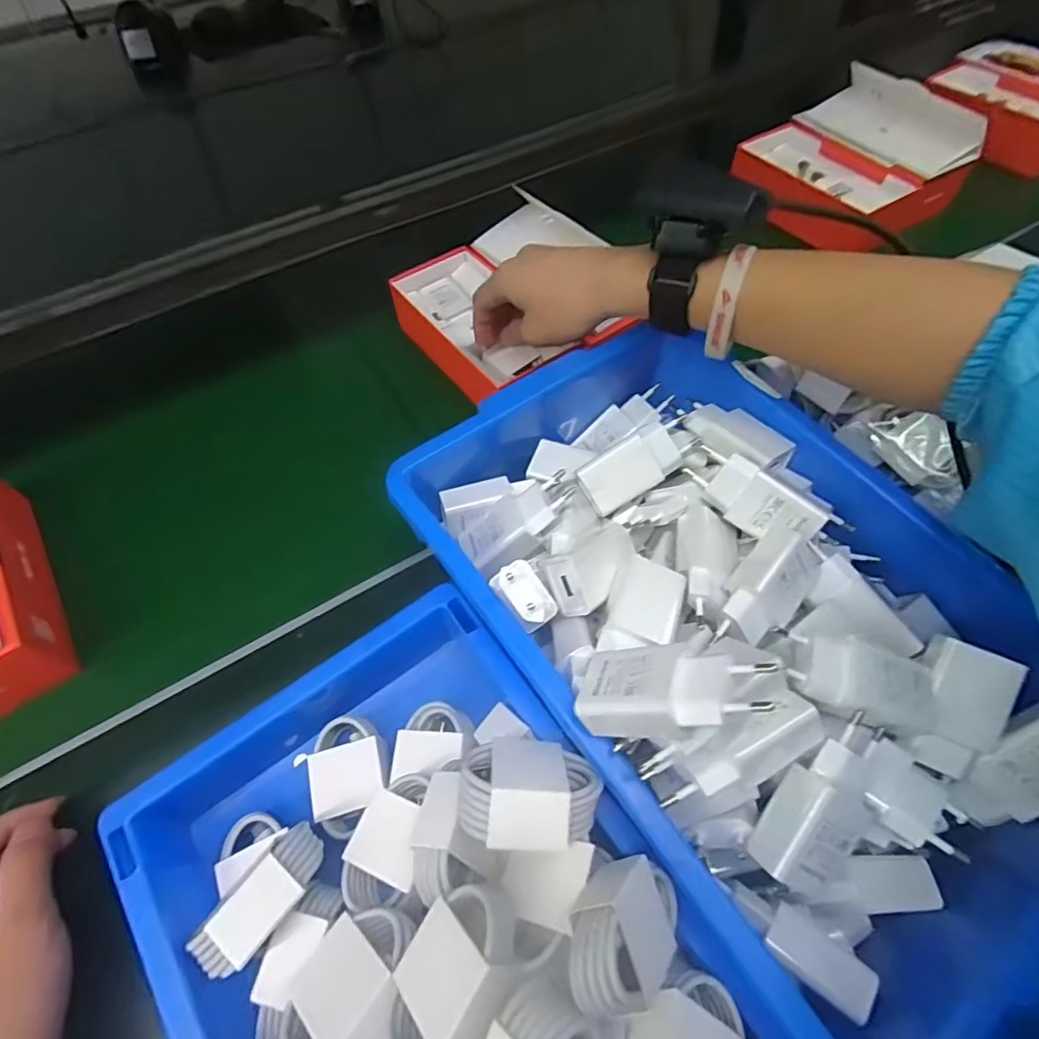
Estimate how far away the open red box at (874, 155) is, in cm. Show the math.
Endpoints: (774, 225), (949, 99)
True span ≈ 23.2 cm
Span in pixels = √((949 − 774)² + (225 − 99)²) = 216 px
Focal length ≈ 560 px
Distance from the camera = focal length × true span ÷ span in pixels = 560 × 23.2 ÷ 216 = 60.1 cm
